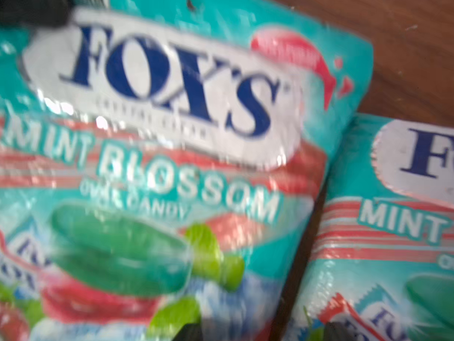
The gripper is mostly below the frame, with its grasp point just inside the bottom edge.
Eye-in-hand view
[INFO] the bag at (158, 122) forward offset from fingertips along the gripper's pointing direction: 3.0 cm
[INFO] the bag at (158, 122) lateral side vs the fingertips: left
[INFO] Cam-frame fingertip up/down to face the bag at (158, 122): up
